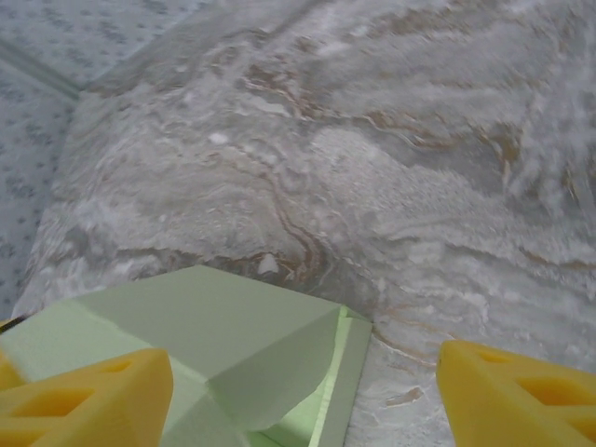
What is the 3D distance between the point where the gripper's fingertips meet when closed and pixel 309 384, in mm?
117

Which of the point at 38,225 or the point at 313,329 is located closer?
the point at 313,329

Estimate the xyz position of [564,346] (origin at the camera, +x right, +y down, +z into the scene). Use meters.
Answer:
(0.138, 0.064, 0.187)

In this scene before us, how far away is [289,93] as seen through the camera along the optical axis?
37.2cm

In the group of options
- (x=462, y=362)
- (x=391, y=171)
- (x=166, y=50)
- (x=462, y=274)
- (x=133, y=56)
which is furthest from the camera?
(x=133, y=56)

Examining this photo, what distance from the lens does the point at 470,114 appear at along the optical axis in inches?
10.06

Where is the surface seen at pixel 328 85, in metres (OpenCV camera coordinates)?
(0.027, -0.131, 0.344)

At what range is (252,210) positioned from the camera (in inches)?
13.66

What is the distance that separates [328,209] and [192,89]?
0.300 meters

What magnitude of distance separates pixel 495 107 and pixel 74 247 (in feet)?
1.828

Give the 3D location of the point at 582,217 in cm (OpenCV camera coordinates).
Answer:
(15.7, -0.4, 20.0)

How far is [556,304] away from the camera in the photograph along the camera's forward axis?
0.194 m

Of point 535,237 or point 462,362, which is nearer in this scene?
point 462,362

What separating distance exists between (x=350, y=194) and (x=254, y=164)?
12.0 cm

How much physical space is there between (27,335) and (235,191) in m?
0.215

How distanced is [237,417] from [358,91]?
0.271m

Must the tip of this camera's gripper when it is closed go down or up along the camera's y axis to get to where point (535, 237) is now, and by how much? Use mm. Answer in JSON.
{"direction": "up", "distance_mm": 28}

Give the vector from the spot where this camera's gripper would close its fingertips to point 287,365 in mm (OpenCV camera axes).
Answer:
(-7, 35, 87)

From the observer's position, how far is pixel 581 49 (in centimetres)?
22.8

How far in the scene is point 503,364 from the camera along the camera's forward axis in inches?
2.95

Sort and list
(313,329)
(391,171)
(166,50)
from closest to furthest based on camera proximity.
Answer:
(313,329), (391,171), (166,50)

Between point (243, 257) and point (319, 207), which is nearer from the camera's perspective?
point (319, 207)

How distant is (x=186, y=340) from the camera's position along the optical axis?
0.174 meters

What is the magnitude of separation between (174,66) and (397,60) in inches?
14.36

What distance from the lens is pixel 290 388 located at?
0.605 feet

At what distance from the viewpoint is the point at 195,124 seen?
1.484 ft

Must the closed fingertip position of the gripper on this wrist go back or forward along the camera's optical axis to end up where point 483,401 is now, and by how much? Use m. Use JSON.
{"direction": "back", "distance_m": 0.022}
